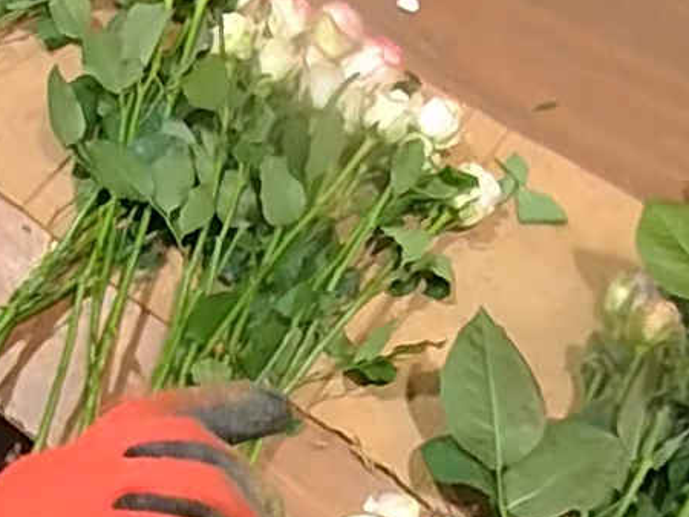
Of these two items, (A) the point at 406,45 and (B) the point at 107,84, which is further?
(A) the point at 406,45

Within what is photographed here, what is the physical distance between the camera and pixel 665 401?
60.7 centimetres

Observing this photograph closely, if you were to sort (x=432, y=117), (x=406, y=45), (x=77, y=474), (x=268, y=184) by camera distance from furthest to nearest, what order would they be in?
(x=406, y=45) > (x=432, y=117) > (x=268, y=184) > (x=77, y=474)

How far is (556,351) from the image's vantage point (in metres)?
0.668

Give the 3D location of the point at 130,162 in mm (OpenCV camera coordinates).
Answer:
(-163, -73, 646)

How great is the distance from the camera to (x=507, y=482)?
1.878 ft

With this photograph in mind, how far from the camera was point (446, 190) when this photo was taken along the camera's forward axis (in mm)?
674

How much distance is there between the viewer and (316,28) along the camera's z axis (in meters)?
0.720

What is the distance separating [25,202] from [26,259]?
0.051 metres

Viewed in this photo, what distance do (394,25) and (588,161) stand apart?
0.682ft

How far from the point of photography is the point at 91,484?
230mm

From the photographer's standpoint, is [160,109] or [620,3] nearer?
[160,109]

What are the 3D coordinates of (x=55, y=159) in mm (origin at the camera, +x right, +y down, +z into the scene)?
(-245, -83, 715)

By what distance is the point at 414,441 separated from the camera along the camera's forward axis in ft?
2.091

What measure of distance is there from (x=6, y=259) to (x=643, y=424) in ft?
1.602

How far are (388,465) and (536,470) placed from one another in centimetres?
11.1

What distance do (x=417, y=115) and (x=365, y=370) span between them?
199 millimetres

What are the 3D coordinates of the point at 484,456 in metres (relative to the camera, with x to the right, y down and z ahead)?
(0.089, 0.127, 0.592)

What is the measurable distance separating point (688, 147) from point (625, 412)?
27.7 centimetres

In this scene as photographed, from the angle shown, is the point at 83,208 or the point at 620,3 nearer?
the point at 83,208

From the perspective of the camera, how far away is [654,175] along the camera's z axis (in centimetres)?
75.4

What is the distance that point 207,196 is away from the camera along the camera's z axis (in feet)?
2.116

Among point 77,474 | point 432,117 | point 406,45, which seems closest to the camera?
point 77,474
